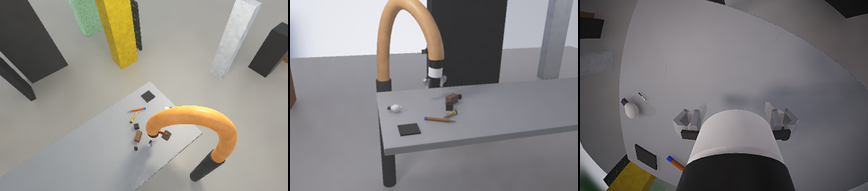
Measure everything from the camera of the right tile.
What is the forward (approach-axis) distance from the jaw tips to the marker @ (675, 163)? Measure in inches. Along the tool axis, the marker @ (675, 163) sits beyond the tool tip by 1.2 in.
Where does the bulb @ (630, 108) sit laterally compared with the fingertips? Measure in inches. To line the gripper up with the bulb @ (630, 108), it needs to move 9.1 in to the left.
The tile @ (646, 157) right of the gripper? Nope
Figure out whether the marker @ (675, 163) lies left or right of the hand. To center on the marker @ (675, 163), the arm must translate left.
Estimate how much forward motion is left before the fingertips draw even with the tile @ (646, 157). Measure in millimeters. The remaining forward travel before the fingers are even with the tile @ (646, 157) is 38 mm.
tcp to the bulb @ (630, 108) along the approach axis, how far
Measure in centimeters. The forward offset of the bulb @ (630, 108) from the gripper's fingertips along the gripper's axis is 2.6 cm.
